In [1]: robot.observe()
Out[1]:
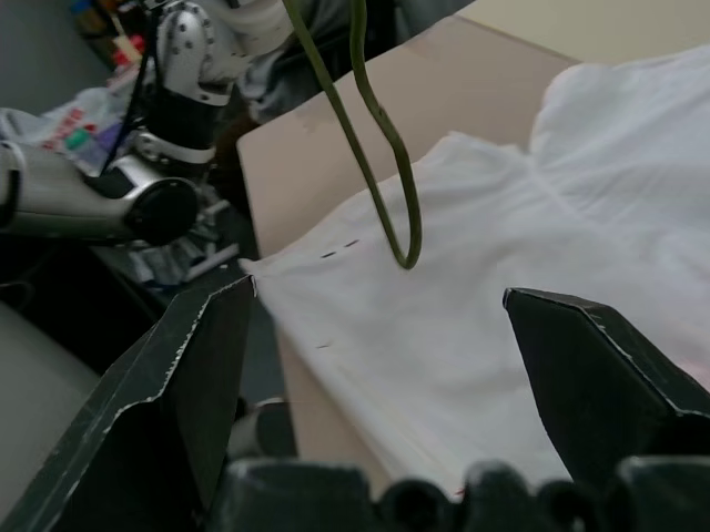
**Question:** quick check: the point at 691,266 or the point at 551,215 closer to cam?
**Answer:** the point at 691,266

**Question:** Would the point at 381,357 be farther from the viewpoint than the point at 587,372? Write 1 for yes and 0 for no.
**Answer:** 1

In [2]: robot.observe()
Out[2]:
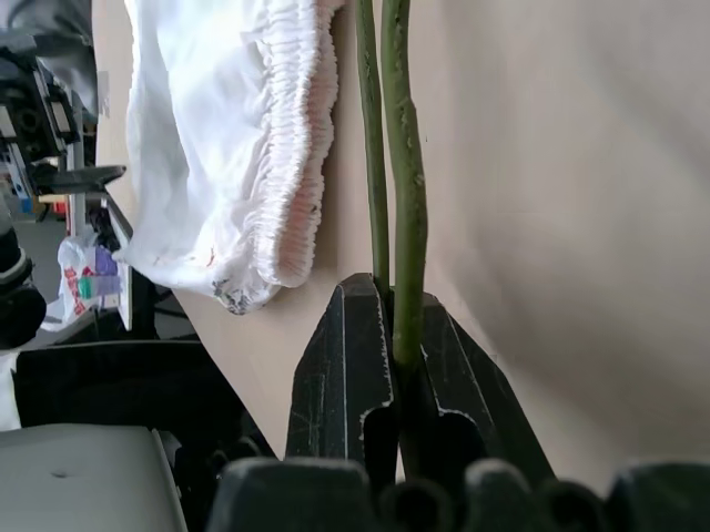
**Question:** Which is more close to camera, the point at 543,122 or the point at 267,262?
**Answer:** the point at 543,122

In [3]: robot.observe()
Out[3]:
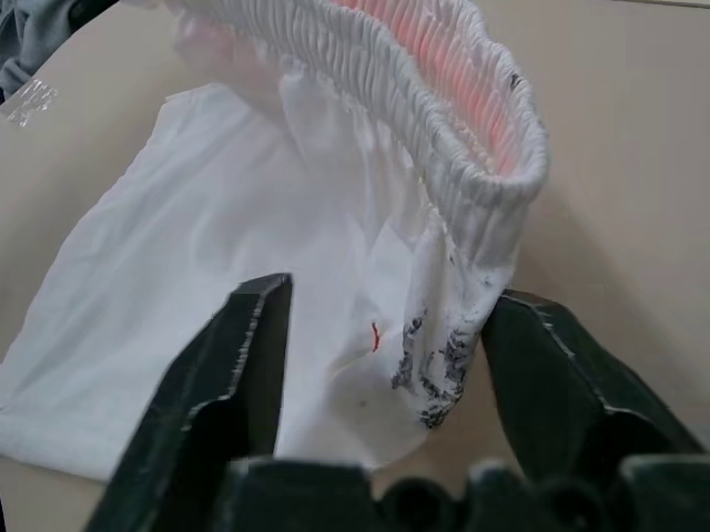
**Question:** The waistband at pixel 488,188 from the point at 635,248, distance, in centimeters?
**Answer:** 10.3 centimetres

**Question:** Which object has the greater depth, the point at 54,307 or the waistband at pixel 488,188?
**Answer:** the point at 54,307

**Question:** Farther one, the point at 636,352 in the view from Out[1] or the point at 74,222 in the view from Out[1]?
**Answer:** the point at 74,222 in the view from Out[1]

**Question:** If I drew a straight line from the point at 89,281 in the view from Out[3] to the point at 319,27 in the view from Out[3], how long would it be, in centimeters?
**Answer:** 21.7 centimetres

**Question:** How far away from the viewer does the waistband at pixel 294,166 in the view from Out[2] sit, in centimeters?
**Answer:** 15.7 centimetres

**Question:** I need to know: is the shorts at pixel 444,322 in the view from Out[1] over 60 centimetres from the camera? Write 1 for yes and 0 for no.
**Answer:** 0

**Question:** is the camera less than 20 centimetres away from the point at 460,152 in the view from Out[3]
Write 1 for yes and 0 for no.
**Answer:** 1

